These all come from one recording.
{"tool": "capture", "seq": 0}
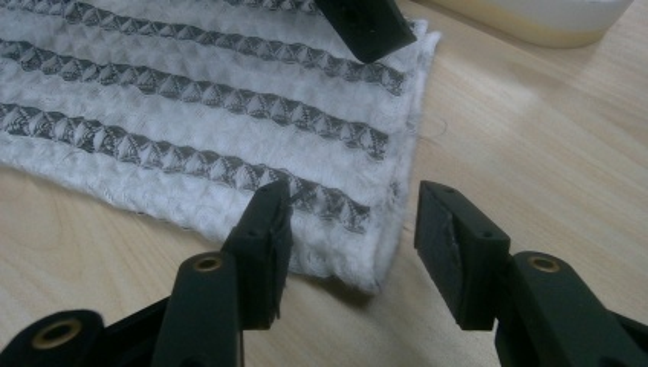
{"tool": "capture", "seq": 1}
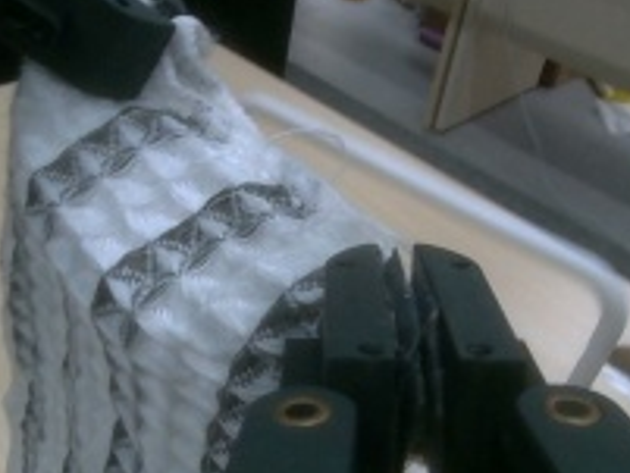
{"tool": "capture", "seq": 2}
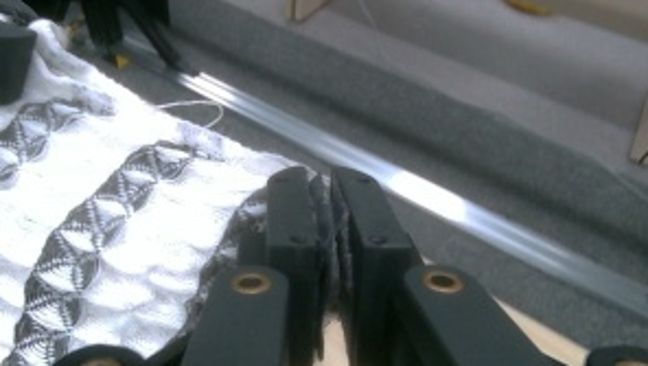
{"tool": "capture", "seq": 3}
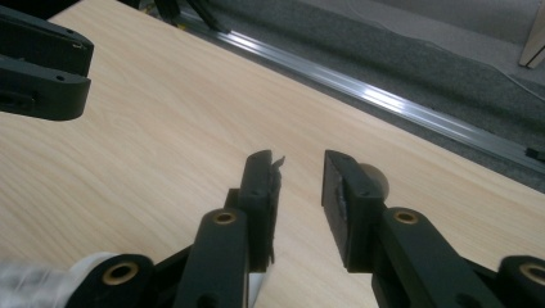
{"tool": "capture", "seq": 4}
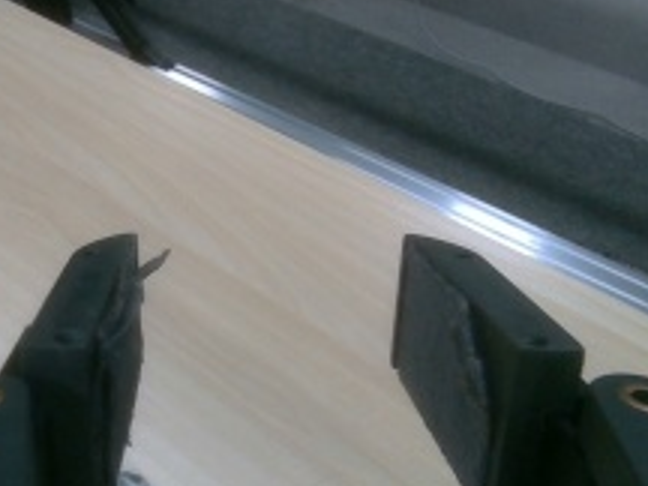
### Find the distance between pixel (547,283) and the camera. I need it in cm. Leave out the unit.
40.3

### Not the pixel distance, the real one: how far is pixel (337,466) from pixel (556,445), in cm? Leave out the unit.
25.5

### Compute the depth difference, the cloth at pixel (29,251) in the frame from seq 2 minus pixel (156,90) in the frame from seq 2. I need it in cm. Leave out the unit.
-134.3

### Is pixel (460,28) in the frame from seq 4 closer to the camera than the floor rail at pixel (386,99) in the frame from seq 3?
No

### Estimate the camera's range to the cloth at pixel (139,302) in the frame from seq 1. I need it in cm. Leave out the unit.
10.0

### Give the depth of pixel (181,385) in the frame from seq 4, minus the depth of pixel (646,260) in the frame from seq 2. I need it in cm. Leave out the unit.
-89.4

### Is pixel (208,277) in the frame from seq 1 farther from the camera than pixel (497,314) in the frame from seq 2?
Yes

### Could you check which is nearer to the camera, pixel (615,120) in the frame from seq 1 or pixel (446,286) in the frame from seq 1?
pixel (446,286) in the frame from seq 1

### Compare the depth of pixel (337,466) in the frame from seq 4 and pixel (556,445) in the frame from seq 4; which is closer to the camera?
pixel (556,445) in the frame from seq 4

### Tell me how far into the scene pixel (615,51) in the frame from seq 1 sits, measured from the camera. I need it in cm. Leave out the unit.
154.5

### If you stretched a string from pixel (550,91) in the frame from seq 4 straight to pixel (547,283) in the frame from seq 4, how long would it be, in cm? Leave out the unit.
128.2

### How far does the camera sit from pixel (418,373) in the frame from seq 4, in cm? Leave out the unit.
9.8

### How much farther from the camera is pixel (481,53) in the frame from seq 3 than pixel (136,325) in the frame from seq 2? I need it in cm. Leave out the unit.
115.0

